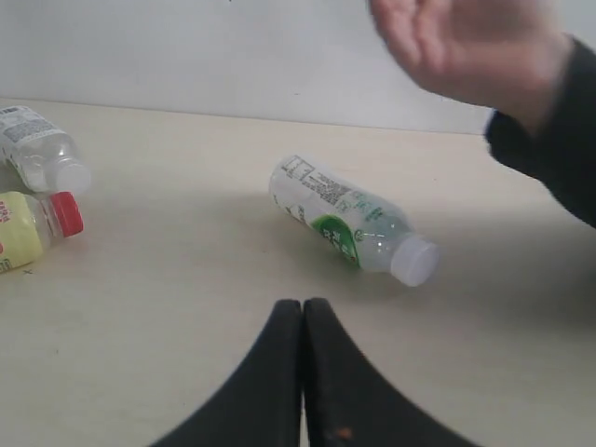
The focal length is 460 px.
After a 90-degree clockwise rotation of the image, is the black jacket at (560,157) positioned above or below the bottle at (369,230)?
below
To get the black jacket at (560,157) out of the picture by the shortest sideways route, do I slide it left or right?
right
